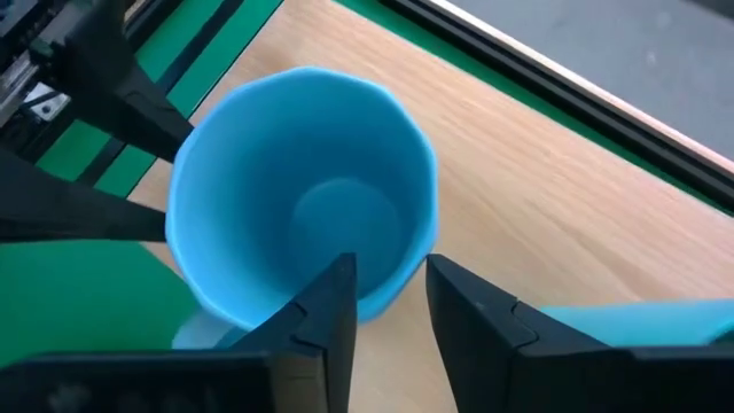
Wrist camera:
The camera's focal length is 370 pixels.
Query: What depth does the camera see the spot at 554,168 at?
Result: From the viewpoint of this photo, the spot at 554,168 is 199 millimetres away.
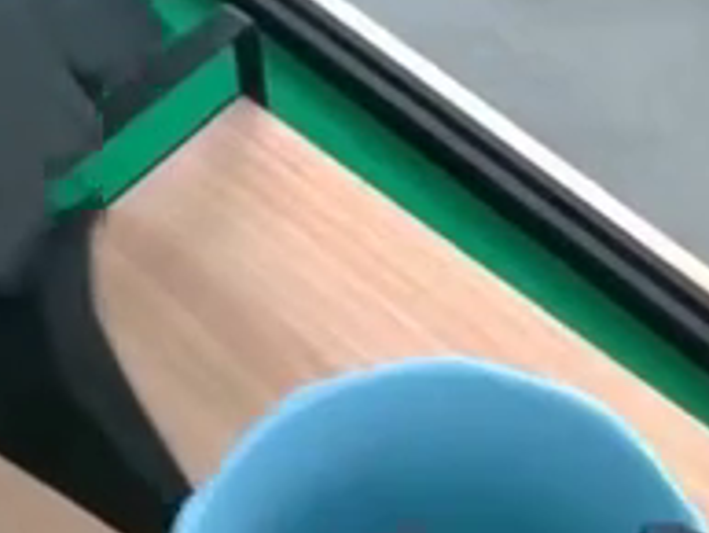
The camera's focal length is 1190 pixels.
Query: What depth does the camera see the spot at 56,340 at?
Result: From the viewpoint of this photo, the spot at 56,340 is 223 millimetres away.
